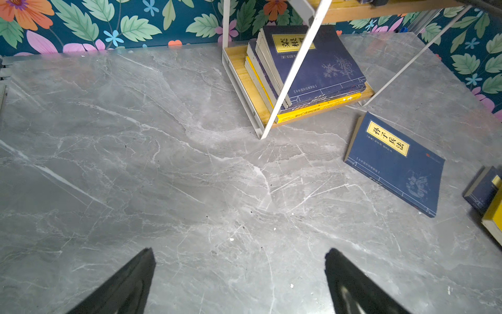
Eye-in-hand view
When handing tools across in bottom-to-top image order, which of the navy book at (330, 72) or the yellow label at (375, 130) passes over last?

The navy book.

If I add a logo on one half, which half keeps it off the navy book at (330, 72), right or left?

Left.

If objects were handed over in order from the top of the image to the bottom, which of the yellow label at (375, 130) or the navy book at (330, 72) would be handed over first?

The navy book.

